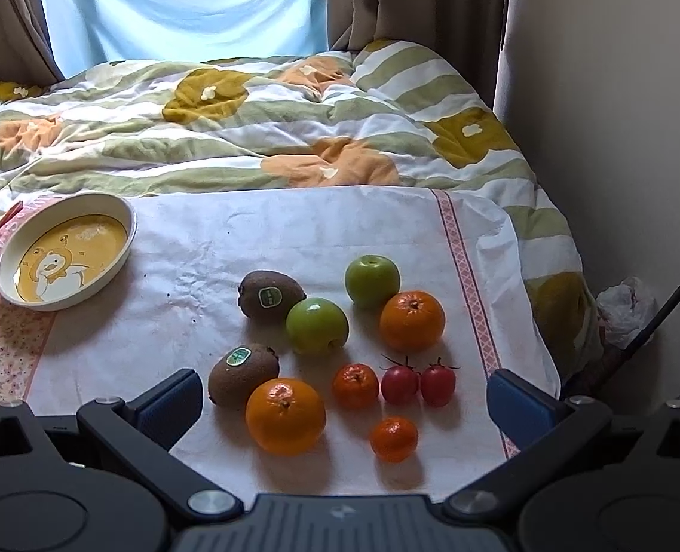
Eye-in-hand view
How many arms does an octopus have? An octopus has eight arms.
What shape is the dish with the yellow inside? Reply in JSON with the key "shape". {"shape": "oval"}
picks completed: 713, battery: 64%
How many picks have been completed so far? 713 picks have been completed.
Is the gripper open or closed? The gripper is open.
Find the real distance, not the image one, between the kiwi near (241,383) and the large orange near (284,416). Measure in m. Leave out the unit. 0.056
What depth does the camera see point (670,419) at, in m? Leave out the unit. 0.071
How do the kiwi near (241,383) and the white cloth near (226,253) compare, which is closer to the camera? kiwi
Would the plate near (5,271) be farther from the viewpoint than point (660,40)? No.
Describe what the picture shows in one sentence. A gripper faces a white cloth with kiwis, green and orange fruits and small red tomatoes laid out on it, with a dish to the left and a floral bed cover behind.
